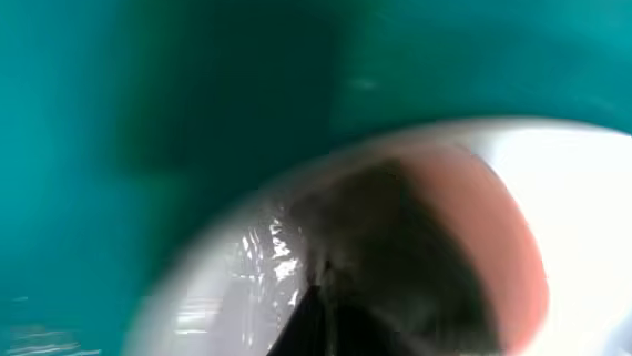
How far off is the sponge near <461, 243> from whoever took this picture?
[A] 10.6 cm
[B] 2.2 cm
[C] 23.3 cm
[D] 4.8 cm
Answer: A
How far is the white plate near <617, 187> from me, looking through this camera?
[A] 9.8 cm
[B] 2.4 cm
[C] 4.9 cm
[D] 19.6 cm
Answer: A
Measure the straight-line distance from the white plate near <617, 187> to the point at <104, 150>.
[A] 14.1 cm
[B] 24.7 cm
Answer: A
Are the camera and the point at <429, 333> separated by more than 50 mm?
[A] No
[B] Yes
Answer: B
